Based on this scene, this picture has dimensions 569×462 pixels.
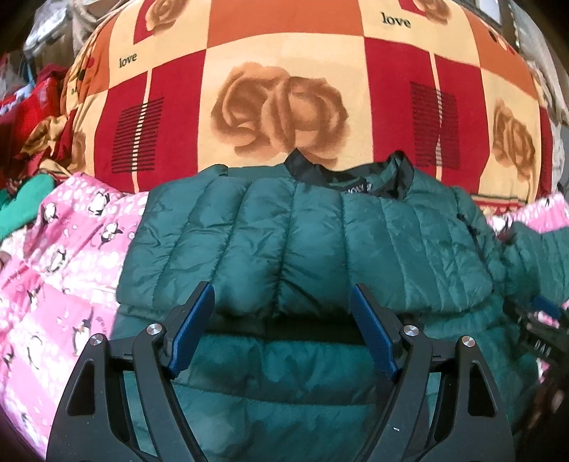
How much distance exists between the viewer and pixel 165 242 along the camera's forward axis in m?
0.176

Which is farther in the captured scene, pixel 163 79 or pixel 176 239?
pixel 163 79

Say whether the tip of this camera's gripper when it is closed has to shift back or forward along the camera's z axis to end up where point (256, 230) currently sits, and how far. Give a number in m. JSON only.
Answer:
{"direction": "forward", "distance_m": 0.057}

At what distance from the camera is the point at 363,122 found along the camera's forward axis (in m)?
0.274

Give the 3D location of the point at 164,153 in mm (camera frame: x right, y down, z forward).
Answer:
(-196, -133, 312)

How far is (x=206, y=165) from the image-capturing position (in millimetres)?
311

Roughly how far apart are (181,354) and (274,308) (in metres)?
0.083

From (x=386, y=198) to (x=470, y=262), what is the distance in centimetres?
13.6

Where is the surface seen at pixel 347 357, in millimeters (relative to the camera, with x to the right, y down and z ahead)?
(47, 88, 133)

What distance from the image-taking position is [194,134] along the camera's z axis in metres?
0.301

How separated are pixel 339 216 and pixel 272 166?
0.144 meters

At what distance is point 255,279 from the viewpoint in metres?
0.154

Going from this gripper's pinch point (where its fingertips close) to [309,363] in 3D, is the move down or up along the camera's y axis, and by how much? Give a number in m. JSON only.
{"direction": "down", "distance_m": 0.053}

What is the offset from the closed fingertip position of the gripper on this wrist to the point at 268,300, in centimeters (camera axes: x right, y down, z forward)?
(-0.9, 1.1, 1.4)

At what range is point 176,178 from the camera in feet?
1.048

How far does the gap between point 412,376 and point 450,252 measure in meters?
0.208

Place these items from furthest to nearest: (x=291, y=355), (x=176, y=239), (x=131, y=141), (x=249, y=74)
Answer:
1. (x=131, y=141)
2. (x=249, y=74)
3. (x=176, y=239)
4. (x=291, y=355)

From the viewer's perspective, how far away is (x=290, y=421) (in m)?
0.100

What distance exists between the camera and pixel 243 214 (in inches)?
7.84

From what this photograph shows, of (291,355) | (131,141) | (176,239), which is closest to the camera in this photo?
(291,355)

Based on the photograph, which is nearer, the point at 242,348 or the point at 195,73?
the point at 242,348

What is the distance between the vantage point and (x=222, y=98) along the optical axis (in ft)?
0.925

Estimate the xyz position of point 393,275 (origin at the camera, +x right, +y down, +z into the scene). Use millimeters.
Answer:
(88, 33, 154)

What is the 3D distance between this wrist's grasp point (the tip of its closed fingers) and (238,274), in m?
0.040

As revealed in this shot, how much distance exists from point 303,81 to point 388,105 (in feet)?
0.432

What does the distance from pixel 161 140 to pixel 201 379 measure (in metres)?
0.353

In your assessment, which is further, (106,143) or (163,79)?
(106,143)
